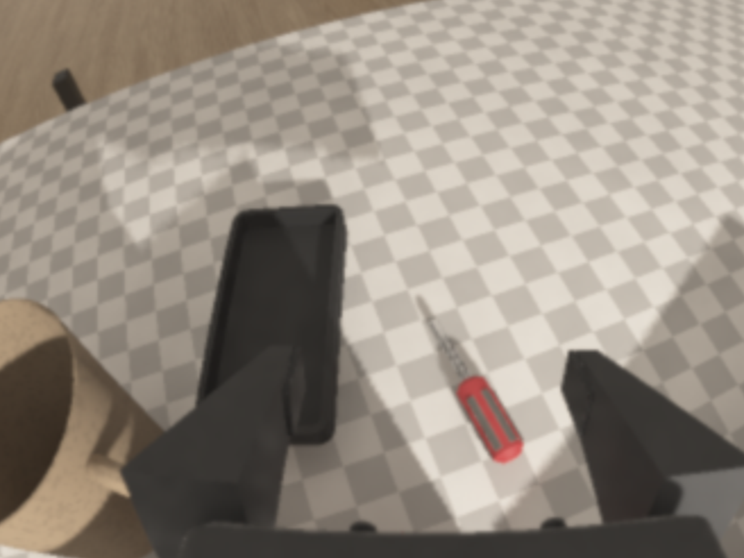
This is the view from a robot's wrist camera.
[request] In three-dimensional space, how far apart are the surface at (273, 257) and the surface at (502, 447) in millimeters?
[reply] about 165 millimetres
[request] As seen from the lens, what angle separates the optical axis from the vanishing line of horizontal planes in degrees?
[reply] about 55°
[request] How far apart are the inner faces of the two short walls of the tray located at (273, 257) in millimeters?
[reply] about 127 millimetres
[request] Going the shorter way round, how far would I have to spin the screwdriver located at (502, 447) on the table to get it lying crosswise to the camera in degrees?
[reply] about 67°
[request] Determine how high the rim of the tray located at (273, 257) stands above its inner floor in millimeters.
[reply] about 13 millimetres
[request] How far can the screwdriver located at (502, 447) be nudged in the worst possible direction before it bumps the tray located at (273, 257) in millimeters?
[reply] about 46 millimetres
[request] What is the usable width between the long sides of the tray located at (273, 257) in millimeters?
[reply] about 58 millimetres
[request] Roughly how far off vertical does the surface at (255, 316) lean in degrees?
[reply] about 90°
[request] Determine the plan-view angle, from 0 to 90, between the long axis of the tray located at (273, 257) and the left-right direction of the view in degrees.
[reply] about 88°
